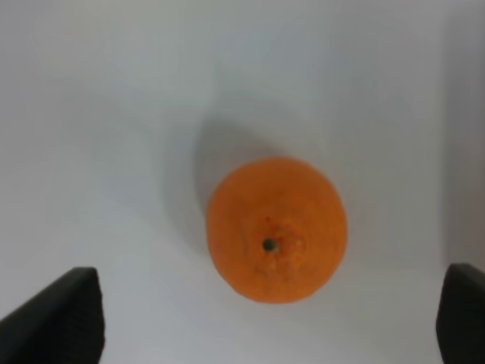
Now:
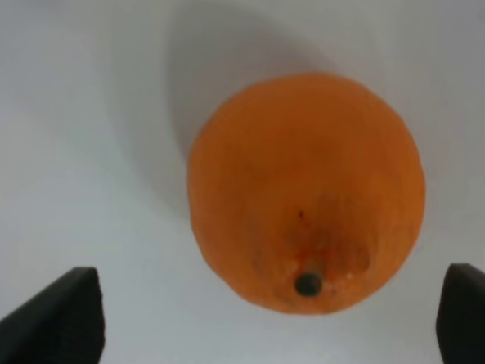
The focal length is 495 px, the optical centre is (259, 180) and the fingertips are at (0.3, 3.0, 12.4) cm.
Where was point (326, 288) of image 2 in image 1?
[283, 260]
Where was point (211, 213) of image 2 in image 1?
[220, 231]
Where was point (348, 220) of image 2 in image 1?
[293, 223]
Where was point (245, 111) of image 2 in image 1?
[240, 175]
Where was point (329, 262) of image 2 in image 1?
[283, 244]
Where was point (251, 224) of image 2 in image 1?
[242, 229]
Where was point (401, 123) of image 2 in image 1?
[328, 182]
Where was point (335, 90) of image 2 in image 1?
[289, 163]
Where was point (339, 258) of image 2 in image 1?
[289, 242]
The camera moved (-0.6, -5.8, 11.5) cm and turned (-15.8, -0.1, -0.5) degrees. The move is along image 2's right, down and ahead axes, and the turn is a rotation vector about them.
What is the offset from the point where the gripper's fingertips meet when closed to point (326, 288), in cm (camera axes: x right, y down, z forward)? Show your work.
In image 1: (283, 260)
Lens distortion: small
Corrected for the turn = (283, 260) rotated by (15.8, 0.1, 0.5) degrees = (284, 123)
Parallax in y = 123 − 288 = -165 px
Pixels from centre = 123 − 180 = -57 px
Depth = (focal length × move down − pixels from centre × move ahead) ÷ parallax = (495 × (-5.8) − (-57) × 11.5) ÷ (-165) = (-2871 − (-655.5)) ÷ (-165) = -2215.5 ÷ (-165) = 13.4 cm
Right of the camera = (x − centre x) × depth ÷ focal length = (326 − 259) × 13.4 ÷ 495 = 1.8 cm
Down from the camera = (y − centre y) × depth ÷ focal length = (288 − 180) × 13.4 ÷ 495 = 2.9 cm
From the fingertips = (right, down, depth) − fingertips = (1.8, 2.9, 13.4) − (0.3, 3.0, 12.4) = (1.5, -0.1, 1.0) cm
Between the fingers? maybe
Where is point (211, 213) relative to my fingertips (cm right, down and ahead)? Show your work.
In image 1: (220, 231)
Lens distortion: small
Corrected for the turn = (220, 231) rotated by (15.8, 0.1, 0.5) degrees = (221, 93)
Parallax in y = 93 − 213 = -120 px
Pixels from centre = 93 − 180 = -87 px
Depth = (focal length × move down − pixels from centre × move ahead) ÷ parallax = (495 × (-5.8) − (-87) × 11.5) ÷ (-120) = (-2871 − (-1000.5)) ÷ (-120) = -1870.5 ÷ (-120) = 15.6 cm
Right of the camera = (x − centre x) × depth ÷ focal length = (211 − 259) × 15.6 ÷ 495 = -1.5 cm
Down from the camera = (y − centre y) × depth ÷ focal length = (213 − 180) × 15.6 ÷ 495 = 1.0 cm
From the fingertips = (right, down, depth) − fingertips = (-1.5, 1.0, 15.6) − (0.3, 3.0, 12.4) = (-1.8, -2.0, 3.2) cm
Between the fingers? no
